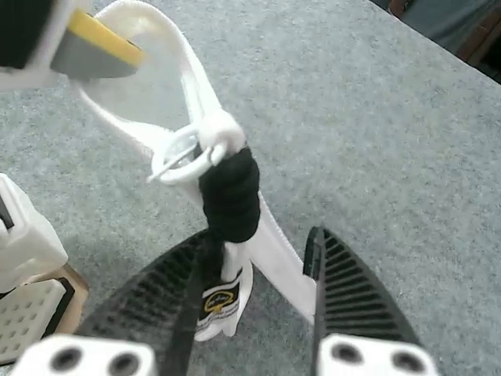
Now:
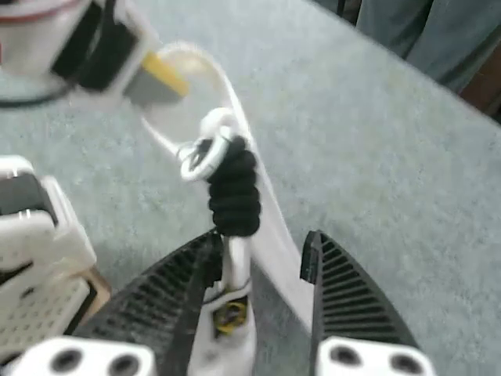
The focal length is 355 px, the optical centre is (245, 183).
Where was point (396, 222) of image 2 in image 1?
[384, 188]
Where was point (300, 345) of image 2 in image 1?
[291, 325]
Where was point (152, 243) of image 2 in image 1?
[128, 233]
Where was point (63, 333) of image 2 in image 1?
[42, 337]
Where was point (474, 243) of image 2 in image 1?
[464, 204]
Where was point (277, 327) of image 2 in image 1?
[266, 310]
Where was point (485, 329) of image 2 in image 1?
[477, 292]
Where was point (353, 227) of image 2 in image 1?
[339, 198]
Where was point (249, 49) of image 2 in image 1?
[218, 7]
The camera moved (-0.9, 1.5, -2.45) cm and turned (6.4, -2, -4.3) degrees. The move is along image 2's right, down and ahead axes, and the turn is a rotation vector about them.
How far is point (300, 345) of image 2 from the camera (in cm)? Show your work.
Match in image 1: (291, 325)
Lens distortion: small
Without the rotation = (291, 325) rotated by (-6.4, 2, 4.3) degrees = (294, 378)
Disparity in y = 378 − 345 = 33 px
Pixels from centre = 378 − 183 = 195 px
Depth = (focal length × move down − pixels from centre × move ahead) / disparity = (355 × 1.5 − 195 × (-2.45)) / 33 = (532.5 − (-477.75)) / 33 = 1010.25 / 33 = 30.6 cm
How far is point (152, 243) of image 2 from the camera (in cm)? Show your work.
Match in image 1: (128, 233)
Lens distortion: small
Without the rotation = (128, 233) rotated by (-6.4, 2, 4.3) degrees = (134, 265)
Disparity in y = 265 − 243 = 22 px
Pixels from centre = 265 − 183 = 82 px
Depth = (focal length × move down − pixels from centre × move ahead) / disparity = (355 × 1.5 − 82 × (-2.45)) / 22 = (532.5 − (-200.9)) / 22 = 733.4 / 22 = 33.3 cm
